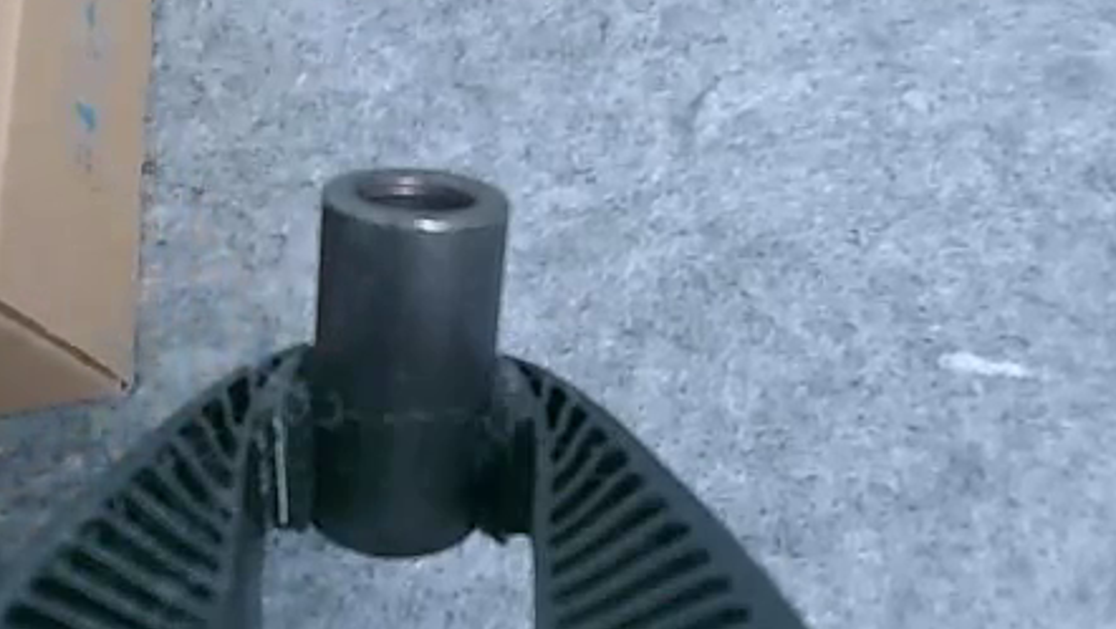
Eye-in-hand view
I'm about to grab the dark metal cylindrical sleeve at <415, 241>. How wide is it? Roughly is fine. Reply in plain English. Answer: 2 centimetres or so.
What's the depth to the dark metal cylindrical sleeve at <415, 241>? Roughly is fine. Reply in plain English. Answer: Close to 11 centimetres.
